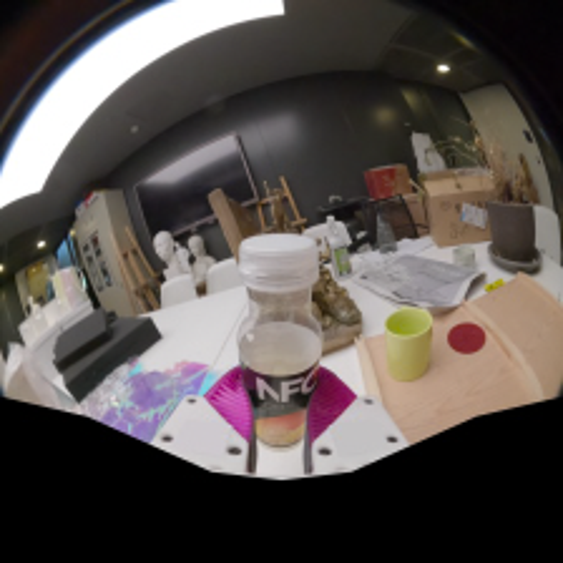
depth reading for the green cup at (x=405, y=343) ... 25.9 cm
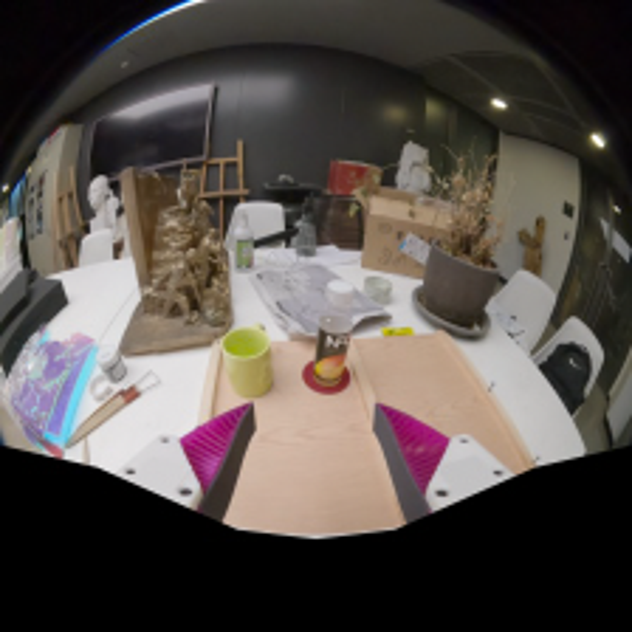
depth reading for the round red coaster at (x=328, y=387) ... 42.8 cm
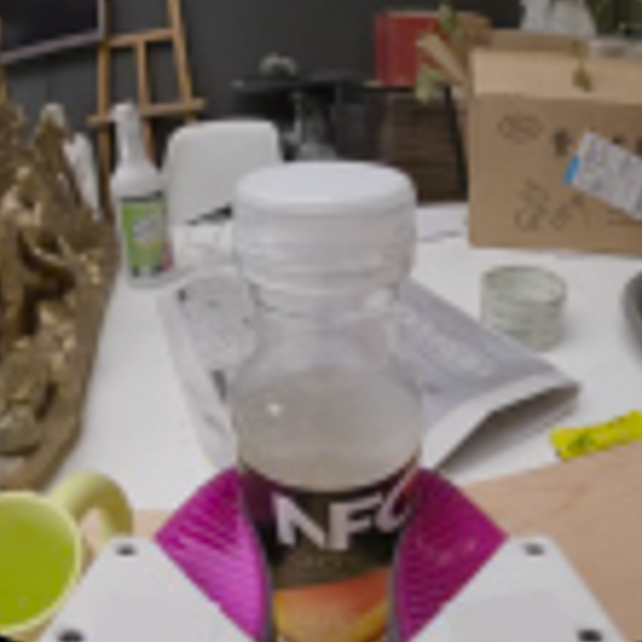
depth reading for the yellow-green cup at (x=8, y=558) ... 18.9 cm
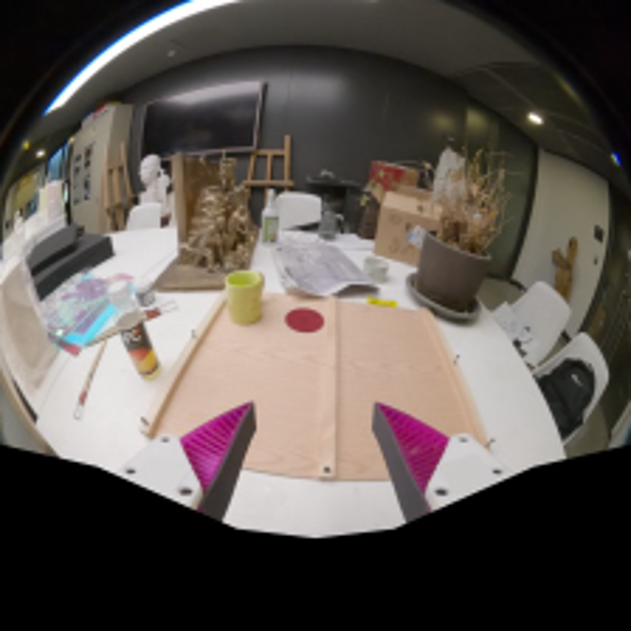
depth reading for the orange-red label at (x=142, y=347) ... 33.0 cm
